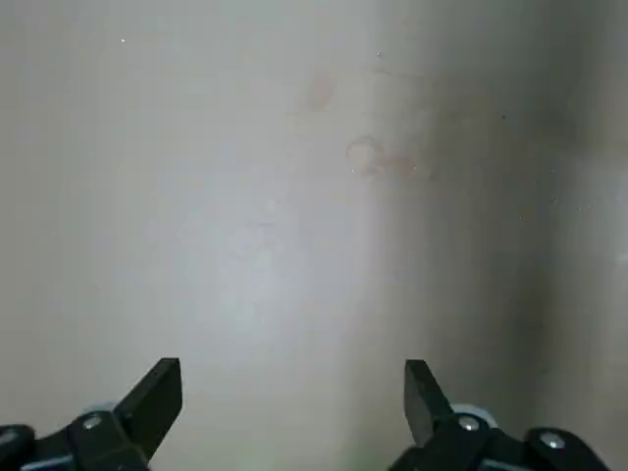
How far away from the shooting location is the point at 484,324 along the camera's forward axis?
0.587 meters

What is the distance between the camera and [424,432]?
116 millimetres

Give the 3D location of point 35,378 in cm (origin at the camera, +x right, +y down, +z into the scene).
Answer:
(-48.0, 23.6, 64.7)

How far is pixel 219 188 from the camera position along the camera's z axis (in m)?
0.572

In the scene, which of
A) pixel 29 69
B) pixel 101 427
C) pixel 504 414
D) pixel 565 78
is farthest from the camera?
pixel 504 414

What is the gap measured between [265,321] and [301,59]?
15.55 inches

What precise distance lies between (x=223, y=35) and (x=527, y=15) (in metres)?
0.416

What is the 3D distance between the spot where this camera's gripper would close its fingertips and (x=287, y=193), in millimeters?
431

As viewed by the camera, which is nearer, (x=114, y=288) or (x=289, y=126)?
(x=289, y=126)

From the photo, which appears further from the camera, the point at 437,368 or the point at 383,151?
the point at 437,368

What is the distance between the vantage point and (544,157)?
53.9 cm

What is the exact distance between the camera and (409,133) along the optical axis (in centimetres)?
54.4

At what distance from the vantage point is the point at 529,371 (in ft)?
1.959

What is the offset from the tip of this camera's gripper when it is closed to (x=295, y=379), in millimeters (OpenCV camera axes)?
(-24, 176, 465)

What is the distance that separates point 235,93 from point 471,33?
1.109 feet

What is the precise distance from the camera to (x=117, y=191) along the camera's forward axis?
0.581 metres

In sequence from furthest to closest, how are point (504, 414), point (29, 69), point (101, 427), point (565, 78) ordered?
point (504, 414), point (29, 69), point (565, 78), point (101, 427)

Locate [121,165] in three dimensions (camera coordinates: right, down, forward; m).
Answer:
(-0.294, -0.115, 0.573)

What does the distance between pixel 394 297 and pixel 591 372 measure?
0.332 metres

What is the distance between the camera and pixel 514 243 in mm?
563

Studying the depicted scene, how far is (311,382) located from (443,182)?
14.81 inches

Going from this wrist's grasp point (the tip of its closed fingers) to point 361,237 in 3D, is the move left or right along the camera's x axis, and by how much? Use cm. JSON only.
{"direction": "right", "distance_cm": 7.7}

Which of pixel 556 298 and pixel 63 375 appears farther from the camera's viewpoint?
pixel 63 375

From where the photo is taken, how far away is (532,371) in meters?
0.597

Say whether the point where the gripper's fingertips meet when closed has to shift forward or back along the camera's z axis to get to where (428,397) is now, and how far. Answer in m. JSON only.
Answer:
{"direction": "back", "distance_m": 0.045}

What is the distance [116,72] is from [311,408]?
60.1 centimetres

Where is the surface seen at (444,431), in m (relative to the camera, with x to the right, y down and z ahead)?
(0.033, 0.048, 0.096)
